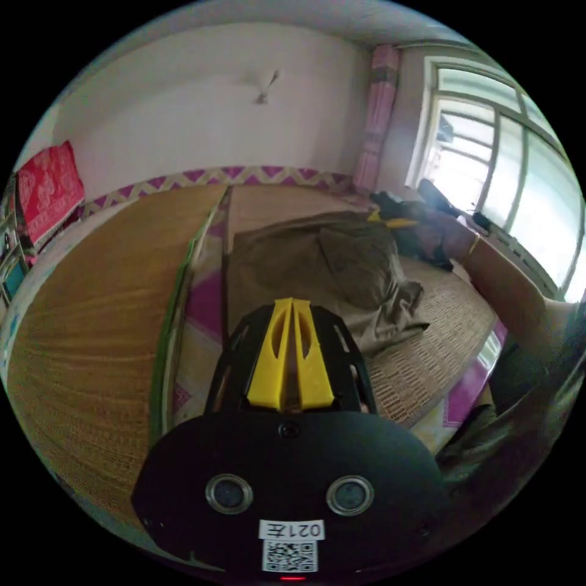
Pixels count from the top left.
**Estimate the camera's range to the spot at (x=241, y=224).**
62.6 centimeters

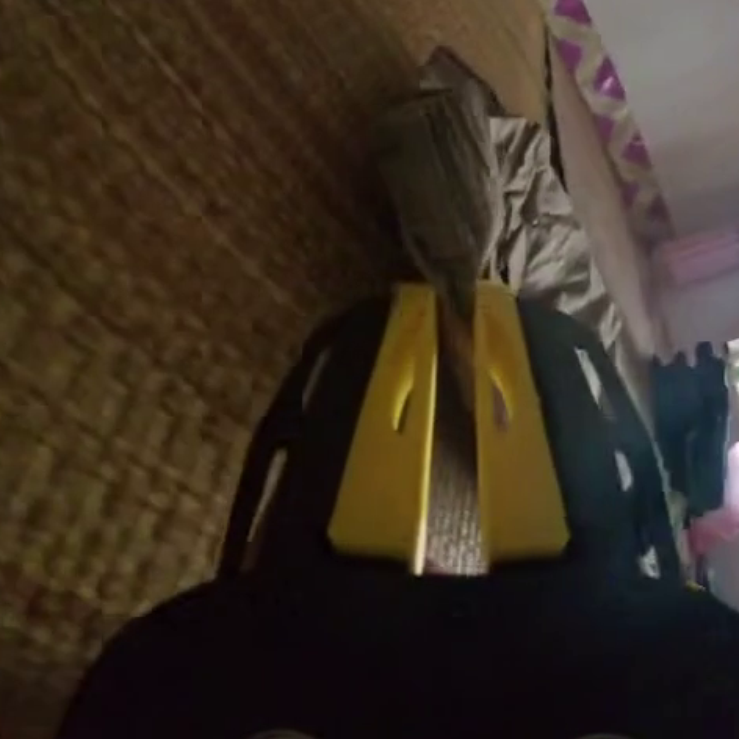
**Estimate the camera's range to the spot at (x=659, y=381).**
101.1 centimeters

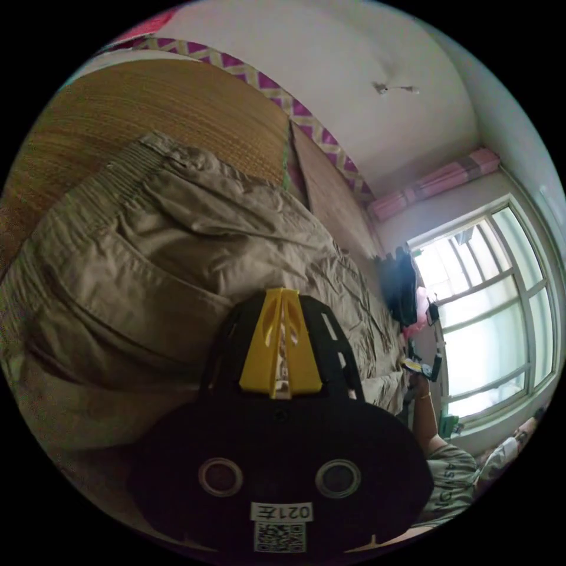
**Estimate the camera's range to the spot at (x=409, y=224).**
163.8 centimeters

